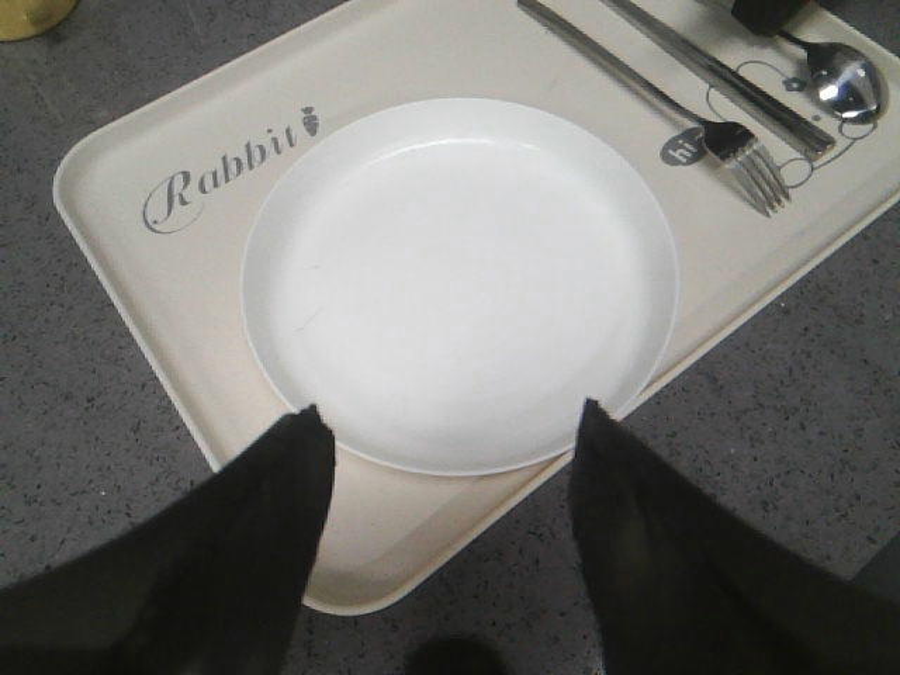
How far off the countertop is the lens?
approximately 0.267 m
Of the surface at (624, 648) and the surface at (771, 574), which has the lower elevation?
the surface at (624, 648)
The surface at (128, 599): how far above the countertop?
approximately 0.197 m
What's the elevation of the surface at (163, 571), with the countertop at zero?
approximately 0.193 m
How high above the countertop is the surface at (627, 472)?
approximately 0.171 m
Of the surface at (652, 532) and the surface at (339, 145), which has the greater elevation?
the surface at (652, 532)
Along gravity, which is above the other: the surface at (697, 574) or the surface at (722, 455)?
the surface at (697, 574)
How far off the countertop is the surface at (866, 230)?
approximately 0.000 m
